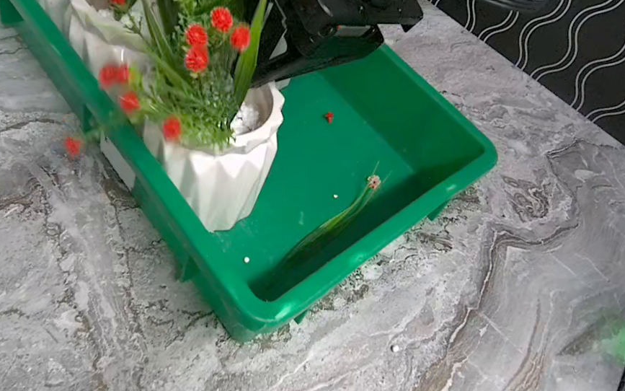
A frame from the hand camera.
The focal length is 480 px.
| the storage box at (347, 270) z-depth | 10.5 inches |
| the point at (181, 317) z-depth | 11.1 inches |
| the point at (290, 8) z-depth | 9.6 inches |
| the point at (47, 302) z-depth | 10.3 inches |
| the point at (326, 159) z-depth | 15.9 inches |
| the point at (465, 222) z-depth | 16.4 inches |
